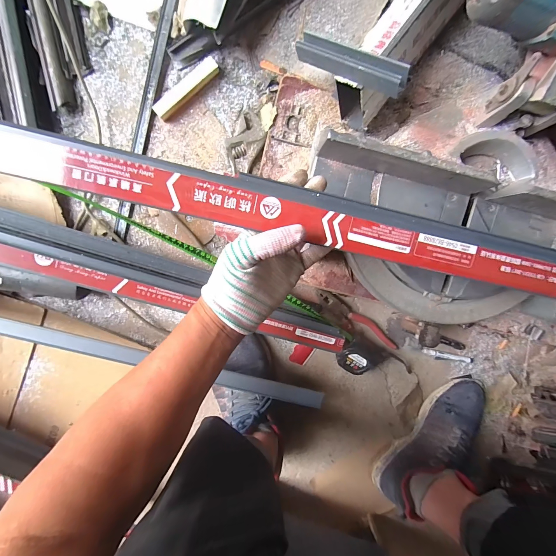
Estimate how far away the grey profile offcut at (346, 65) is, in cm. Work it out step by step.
Opposite edges: (295, 46), (406, 83)
Real size ~ 14.7 cm
Apparent size = sqrt((406 - 295)**2 + (83 - 46)**2) = 117 px
Focal length ~ 270 px
Depth = focal length * real size / apparent size = 270 * 14.7 / 117 = 33.9 cm
